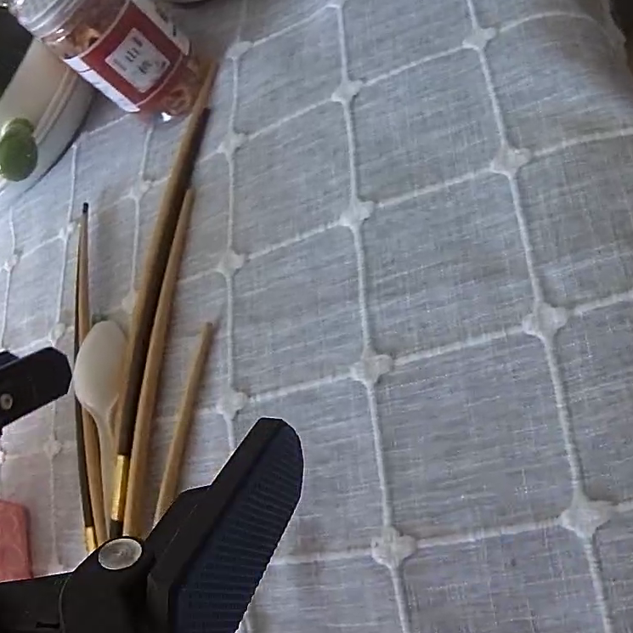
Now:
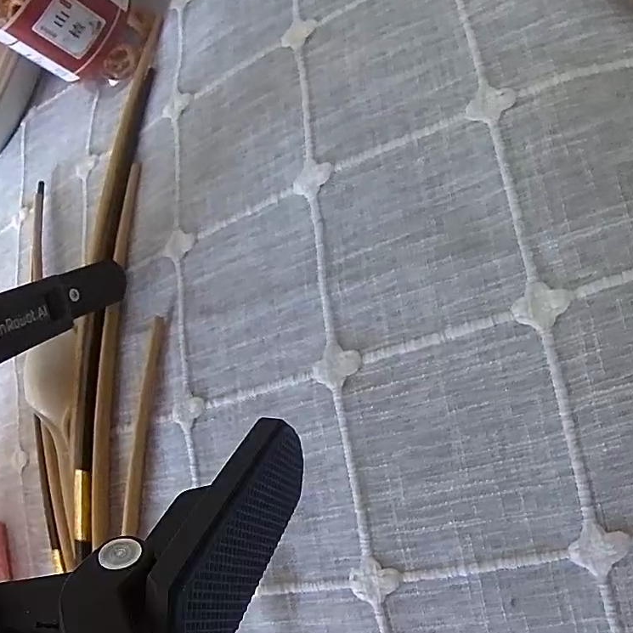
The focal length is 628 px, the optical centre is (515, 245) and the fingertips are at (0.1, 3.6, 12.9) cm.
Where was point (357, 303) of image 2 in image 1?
[392, 316]
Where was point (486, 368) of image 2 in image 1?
[498, 369]
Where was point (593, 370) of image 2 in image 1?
[585, 371]
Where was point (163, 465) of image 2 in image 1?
[203, 451]
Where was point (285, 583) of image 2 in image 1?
[311, 552]
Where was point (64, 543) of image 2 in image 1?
[99, 521]
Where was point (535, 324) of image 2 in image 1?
[540, 334]
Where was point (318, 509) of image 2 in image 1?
[347, 486]
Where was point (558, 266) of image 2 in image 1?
[560, 290]
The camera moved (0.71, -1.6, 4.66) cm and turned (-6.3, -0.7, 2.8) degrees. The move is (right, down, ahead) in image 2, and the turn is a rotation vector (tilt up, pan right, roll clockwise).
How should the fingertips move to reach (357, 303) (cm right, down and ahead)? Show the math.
Same point in image 1: (392, 316)
Lens distortion: small
Corrected for the turn = (392, 316) rotated by (6.3, 0.7, -2.8) degrees = (403, 252)
Parallax in y = 252 - 303 = -51 px
Pixels from centre = 252 - 245 = 7 px
Depth = (focal length * move down - pixels from centre * move ahead) / parallax = (628 * (-1.6) - 7 * 4.66) / (-51) = (-1004.8 - 32.62) / (-51) = -1037.42 / (-51) = 20.3 cm
Right of the camera = (x - centre x) * depth / focal length = (357 - 515) * 20.3 / 628 = -5.1 cm
Down from the camera = (y - centre y) * depth / focal length = (303 - 245) * 20.3 / 628 = 1.9 cm
Offset = (right, down, depth) - fingertips = (-5.1, 1.9, 20.3) - (0.1, 3.6, 12.9) = (-5.2, -1.7, 7.4) cm
Is that point where the fingertips would close? no
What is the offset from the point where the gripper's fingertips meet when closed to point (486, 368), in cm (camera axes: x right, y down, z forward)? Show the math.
Same point in image 1: (498, 369)
Lens distortion: small
Corrected for the turn = (498, 369) rotated by (6.3, 0.7, -2.8) degrees = (510, 299)
Parallax in y = 299 - 368 = -69 px
Pixels from centre = 299 - 245 = 54 px
Depth = (focal length * move down - pixels from centre * move ahead) / parallax = (628 * (-1.6) - 54 * 4.66) / (-69) = (-1004.8 - 251.64) / (-69) = -1256.44 / (-69) = 18.2 cm
Right of the camera = (x - centre x) * depth / focal length = (486 - 515) * 18.2 / 628 = -0.8 cm
Down from the camera = (y - centre y) * depth / focal length = (368 - 245) * 18.2 / 628 = 3.6 cm
Offset = (right, down, depth) - fingertips = (-0.8, 3.6, 18.2) - (0.1, 3.6, 12.9) = (-0.9, 0.0, 5.3) cm
Is that point where the fingertips would close? no
